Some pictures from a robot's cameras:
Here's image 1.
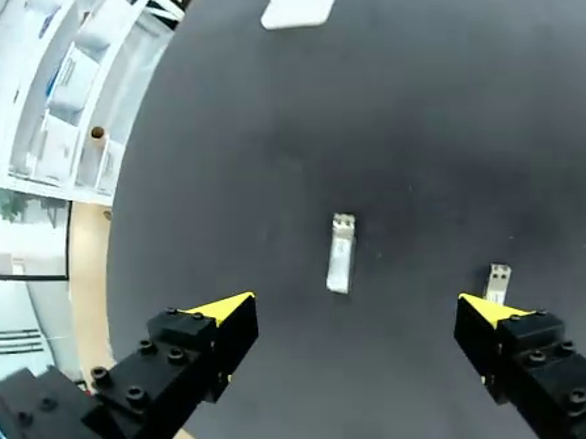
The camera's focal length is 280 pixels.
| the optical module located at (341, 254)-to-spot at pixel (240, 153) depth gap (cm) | 6.0 |
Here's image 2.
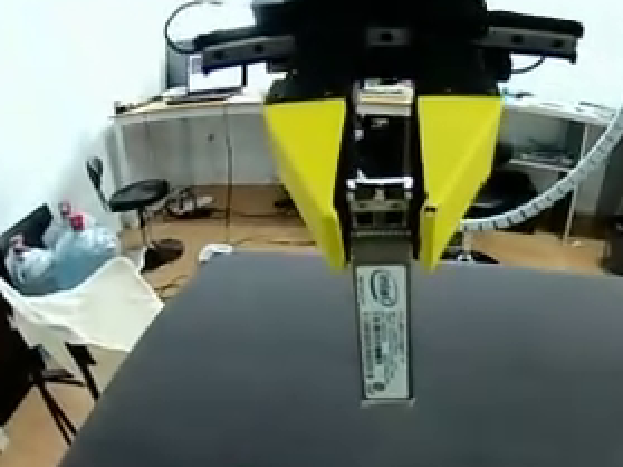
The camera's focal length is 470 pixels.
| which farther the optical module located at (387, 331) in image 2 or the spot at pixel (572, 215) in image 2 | spot at pixel (572, 215) in image 2 |
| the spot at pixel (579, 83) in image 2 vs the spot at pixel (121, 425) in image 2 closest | spot at pixel (121, 425) in image 2 |
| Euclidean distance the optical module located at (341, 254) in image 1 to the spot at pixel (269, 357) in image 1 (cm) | 11.7 |
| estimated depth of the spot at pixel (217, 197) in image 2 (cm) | 311.5 |
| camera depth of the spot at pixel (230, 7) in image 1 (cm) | 30.1 |
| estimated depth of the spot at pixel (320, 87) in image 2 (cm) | 16.1 |
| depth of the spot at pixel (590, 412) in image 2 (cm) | 32.4 |
